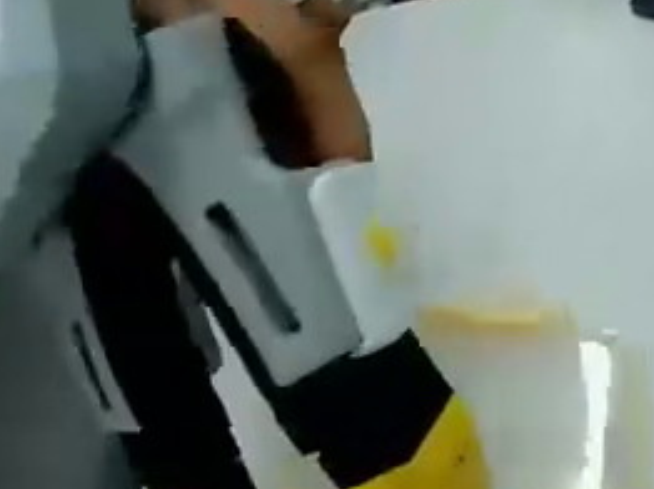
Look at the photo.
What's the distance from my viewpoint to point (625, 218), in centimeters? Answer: 26 cm
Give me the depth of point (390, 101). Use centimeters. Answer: 43 cm
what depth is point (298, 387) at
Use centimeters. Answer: 9 cm
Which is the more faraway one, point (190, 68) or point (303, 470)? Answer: point (303, 470)
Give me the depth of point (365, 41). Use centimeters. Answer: 54 cm
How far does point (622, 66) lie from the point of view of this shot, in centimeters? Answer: 35 cm
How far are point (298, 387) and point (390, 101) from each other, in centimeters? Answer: 37 cm
